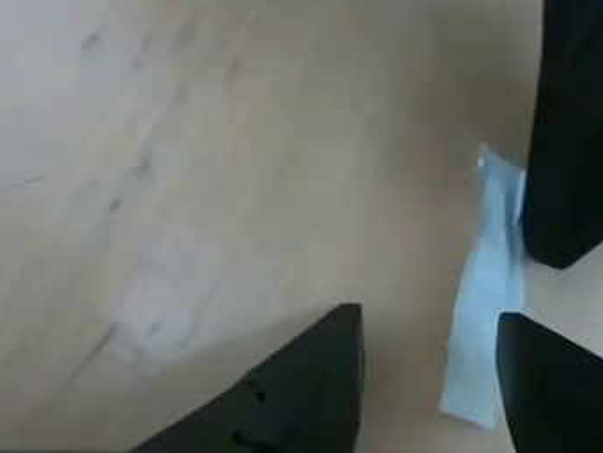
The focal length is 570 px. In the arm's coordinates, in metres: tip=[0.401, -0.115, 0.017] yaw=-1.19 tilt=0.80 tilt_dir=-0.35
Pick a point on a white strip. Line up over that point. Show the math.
White strip: at (492, 285)
Where the gripper would land: (411, 335)
Error right in the picture ≈ 0.022 m
Error up in the picture ≈ 0.011 m
Picture right, in the arm's axes = (cos(yaw), sin(yaw)) = (cos(-1.19), sin(-1.19)) = (0.372, -0.928)
Picture up, in the arm's axes = (-sin(yaw), cos(yaw)) = (0.928, 0.372)
Move = error right · picture right + error up · picture up = 0.022 · (0.372, -0.928) + 0.011 · (0.928, 0.372) = (0.018, -0.016) m
Target = tip + move = (0.401, -0.115) + (0.018, -0.016) = (0.419, -0.131) m
Length of the move = √(0.018² + (-0.016)²) = 0.024 m
Lined up already (within 0.02 m)? 0.024 ≥ 0.02, so no
